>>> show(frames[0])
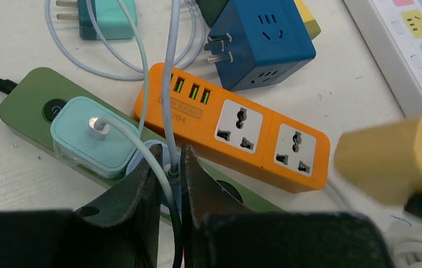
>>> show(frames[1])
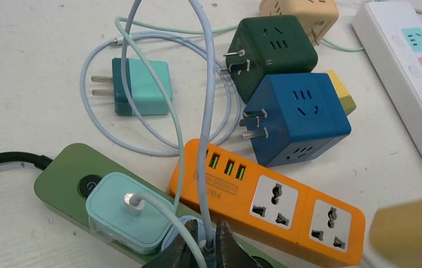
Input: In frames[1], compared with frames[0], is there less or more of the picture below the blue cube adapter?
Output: Less
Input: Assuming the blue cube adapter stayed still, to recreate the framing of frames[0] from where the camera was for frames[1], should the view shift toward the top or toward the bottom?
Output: Toward the bottom
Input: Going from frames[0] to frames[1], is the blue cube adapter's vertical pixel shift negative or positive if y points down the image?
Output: Positive
